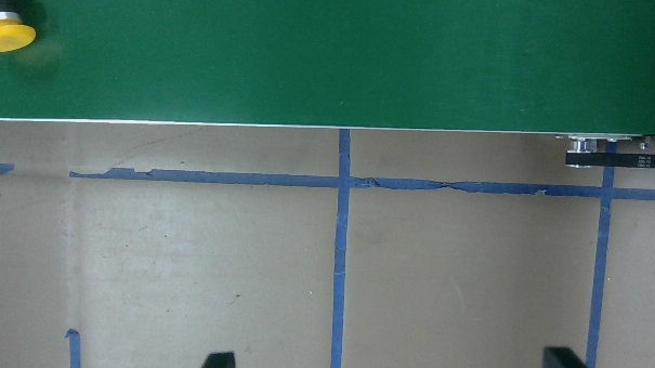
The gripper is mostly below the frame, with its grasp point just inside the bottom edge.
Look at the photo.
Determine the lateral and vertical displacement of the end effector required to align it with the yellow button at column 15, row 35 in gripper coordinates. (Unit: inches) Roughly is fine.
10 inches to the left / 6 inches up
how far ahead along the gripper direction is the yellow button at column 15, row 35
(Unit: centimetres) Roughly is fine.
21 centimetres
